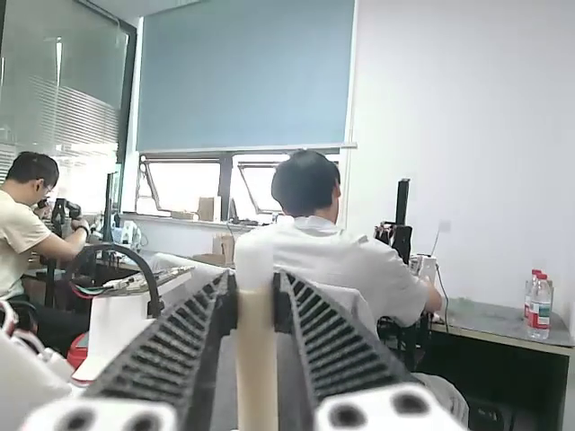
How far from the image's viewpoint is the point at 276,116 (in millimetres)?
2563

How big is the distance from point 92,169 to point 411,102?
2365 millimetres

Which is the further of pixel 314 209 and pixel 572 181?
pixel 572 181

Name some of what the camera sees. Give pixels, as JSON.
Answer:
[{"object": "cream stick", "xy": [256, 341]}]

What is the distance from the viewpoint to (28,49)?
270.2 cm

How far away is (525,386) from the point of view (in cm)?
134.0

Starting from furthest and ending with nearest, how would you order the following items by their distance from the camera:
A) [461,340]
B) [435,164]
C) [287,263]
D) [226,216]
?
[226,216] → [435,164] → [461,340] → [287,263]

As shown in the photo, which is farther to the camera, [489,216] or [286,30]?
[286,30]

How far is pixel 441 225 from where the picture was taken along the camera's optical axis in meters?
1.959

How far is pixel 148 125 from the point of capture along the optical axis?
3196 mm

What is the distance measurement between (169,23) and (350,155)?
1.878 metres

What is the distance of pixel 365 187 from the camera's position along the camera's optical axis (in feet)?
7.261

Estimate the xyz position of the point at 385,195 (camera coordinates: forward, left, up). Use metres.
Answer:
(2.141, -0.544, 0.078)

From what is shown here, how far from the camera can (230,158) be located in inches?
108.78

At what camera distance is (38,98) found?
9.130ft

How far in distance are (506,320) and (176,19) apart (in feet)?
9.574

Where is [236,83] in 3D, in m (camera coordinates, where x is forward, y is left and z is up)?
(2.736, 0.306, 0.853)

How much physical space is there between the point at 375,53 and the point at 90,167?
2.218 meters
